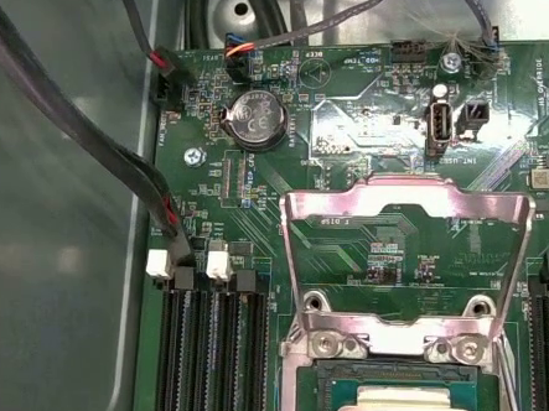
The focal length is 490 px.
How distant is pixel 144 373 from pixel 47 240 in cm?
6.4

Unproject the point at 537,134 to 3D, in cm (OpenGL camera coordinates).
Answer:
(9.2, 2.5, -16.3)

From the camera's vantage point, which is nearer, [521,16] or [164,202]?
[164,202]

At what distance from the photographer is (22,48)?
0.106 metres

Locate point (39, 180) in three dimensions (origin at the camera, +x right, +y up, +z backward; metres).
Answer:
(-0.061, 0.007, -0.133)

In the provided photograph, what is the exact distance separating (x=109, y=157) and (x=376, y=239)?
0.091 m

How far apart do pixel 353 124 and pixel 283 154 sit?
1.10 inches

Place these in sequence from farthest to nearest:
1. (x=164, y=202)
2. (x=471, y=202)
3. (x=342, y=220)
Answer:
1. (x=342, y=220)
2. (x=164, y=202)
3. (x=471, y=202)

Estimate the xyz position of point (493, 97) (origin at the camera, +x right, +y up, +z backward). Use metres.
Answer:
(0.079, 0.039, -0.168)

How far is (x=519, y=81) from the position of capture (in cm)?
16.7

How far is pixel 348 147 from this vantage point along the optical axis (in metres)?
0.176

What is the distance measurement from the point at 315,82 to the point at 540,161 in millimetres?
86

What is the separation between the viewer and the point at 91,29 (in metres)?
0.155

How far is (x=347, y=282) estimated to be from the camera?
168mm

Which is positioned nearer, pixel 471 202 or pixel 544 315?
pixel 471 202

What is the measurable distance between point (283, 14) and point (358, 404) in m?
0.156

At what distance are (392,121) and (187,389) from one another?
118mm

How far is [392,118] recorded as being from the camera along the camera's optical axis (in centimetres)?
17.4

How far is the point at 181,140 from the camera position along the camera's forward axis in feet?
0.622

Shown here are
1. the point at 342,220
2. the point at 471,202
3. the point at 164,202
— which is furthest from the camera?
the point at 342,220

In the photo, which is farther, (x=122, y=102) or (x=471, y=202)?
(x=122, y=102)

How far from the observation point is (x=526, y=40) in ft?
0.555

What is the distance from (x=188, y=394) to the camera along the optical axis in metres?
0.171
